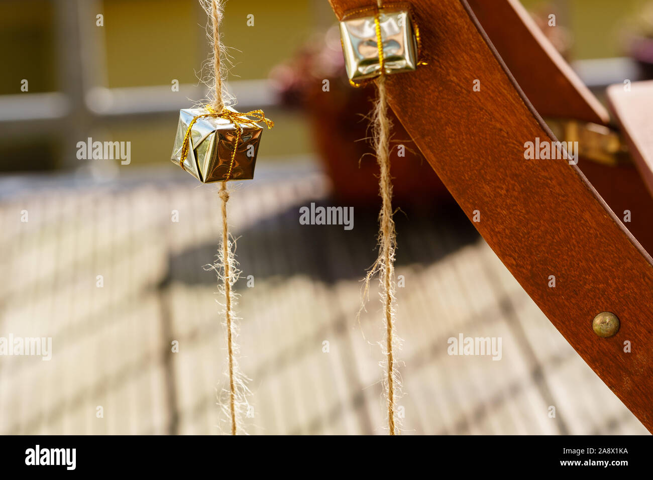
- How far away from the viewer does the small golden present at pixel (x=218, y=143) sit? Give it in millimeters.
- approx. 355 millimeters
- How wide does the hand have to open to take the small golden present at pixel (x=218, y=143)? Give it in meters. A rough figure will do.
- approx. 0.02 meters
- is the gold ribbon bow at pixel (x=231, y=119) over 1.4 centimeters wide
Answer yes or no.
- yes
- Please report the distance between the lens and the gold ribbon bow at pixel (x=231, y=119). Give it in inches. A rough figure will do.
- approx. 14 inches
